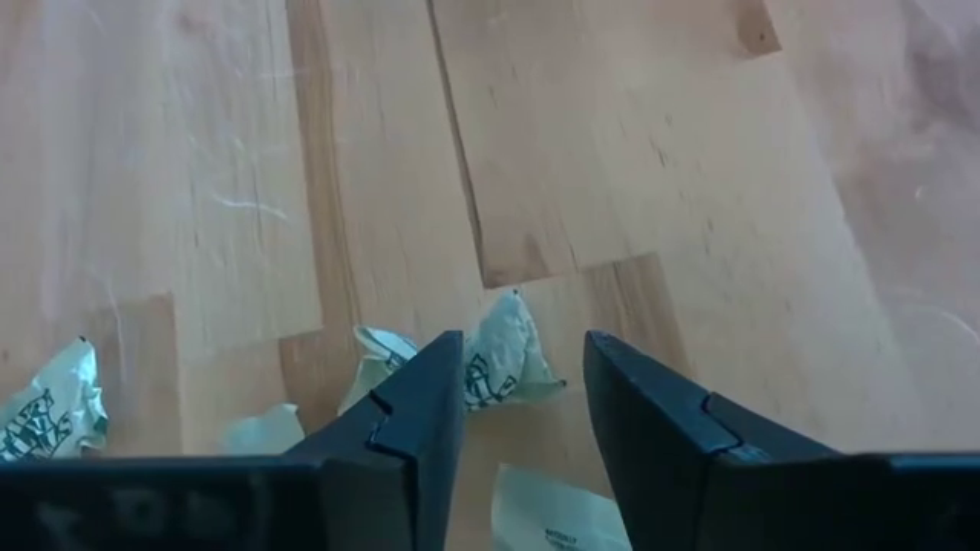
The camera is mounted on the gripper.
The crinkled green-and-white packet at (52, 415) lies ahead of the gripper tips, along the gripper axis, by 1.2 cm.
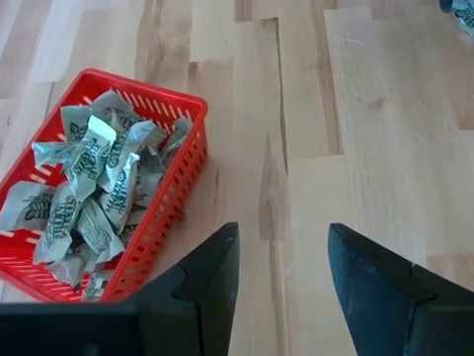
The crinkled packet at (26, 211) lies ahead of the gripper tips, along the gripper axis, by 9.4 cm.
